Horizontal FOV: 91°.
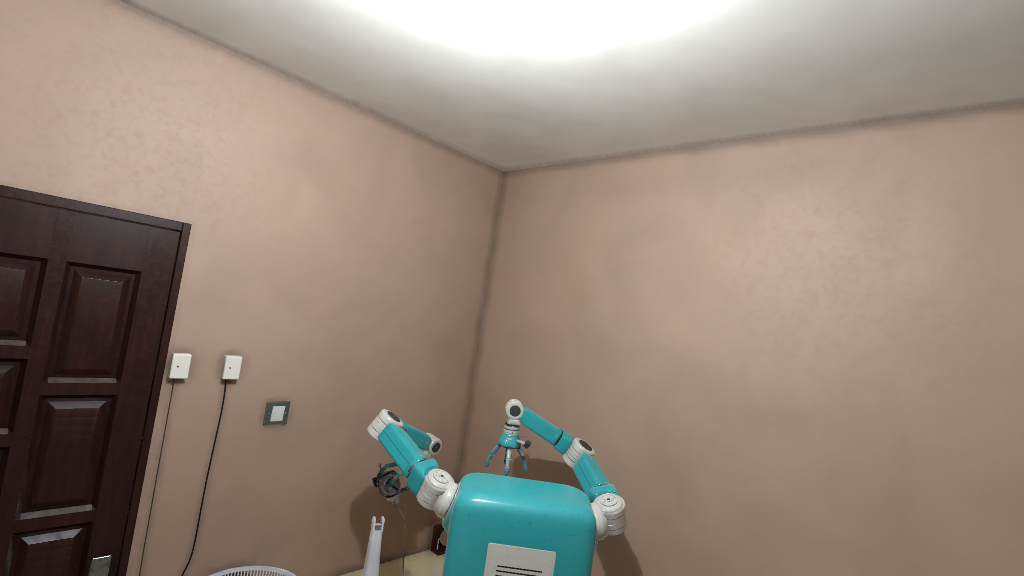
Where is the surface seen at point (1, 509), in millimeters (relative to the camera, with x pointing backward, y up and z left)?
(-1366, -600, 1383)

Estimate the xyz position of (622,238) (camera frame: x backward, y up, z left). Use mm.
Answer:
(-2084, 205, -457)

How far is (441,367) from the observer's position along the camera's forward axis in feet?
7.961

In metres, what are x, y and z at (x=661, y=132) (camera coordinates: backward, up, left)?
(-1.843, 0.568, -0.547)

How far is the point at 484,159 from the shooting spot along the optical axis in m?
2.480

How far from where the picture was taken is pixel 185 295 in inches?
64.70

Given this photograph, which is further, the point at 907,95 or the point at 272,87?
the point at 272,87

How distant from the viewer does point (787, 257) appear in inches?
64.70

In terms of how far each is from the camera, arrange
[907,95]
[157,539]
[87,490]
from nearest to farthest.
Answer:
[907,95] → [87,490] → [157,539]

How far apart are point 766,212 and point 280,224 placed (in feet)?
5.627

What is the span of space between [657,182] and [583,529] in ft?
4.285

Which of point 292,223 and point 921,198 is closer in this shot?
point 921,198

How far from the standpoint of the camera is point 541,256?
2374mm

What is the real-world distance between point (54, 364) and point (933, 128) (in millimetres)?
2588

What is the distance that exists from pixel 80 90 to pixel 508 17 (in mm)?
1228

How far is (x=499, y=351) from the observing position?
2473mm

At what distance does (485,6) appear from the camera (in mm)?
1243

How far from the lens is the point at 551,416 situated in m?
2.201

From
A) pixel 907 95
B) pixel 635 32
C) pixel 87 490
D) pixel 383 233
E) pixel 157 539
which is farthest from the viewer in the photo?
pixel 383 233

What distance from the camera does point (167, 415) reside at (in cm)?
162.4

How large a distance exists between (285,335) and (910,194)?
2085 millimetres

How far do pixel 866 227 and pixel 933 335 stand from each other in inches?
13.77

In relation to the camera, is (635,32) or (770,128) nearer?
(635,32)
